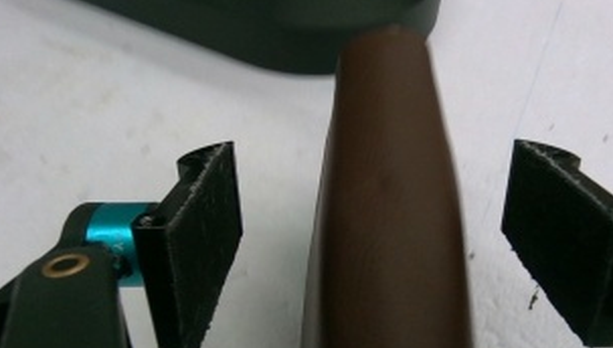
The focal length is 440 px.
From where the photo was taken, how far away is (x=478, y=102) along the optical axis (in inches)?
8.66

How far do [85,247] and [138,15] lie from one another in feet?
0.72

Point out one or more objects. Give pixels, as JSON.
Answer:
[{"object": "brown case", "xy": [391, 257]}]

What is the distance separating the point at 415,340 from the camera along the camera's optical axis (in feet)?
0.29

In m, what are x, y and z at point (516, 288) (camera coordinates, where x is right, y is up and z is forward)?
(0.079, -0.043, 0.157)

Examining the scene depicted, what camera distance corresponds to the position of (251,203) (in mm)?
186

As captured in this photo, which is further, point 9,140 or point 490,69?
point 490,69

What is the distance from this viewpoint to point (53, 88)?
0.774ft

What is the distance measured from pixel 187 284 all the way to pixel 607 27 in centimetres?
29.3

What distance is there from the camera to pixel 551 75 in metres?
0.23

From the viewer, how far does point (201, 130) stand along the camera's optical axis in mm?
213

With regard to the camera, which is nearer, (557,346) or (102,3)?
(557,346)

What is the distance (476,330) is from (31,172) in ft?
0.64

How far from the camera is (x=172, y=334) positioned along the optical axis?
0.260 feet

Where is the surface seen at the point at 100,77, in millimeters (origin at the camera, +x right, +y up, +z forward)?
(-107, 50, 239)

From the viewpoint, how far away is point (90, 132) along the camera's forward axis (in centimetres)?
21.5

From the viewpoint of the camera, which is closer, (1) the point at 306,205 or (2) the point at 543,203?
(2) the point at 543,203

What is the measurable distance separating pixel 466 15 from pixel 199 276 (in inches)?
9.77
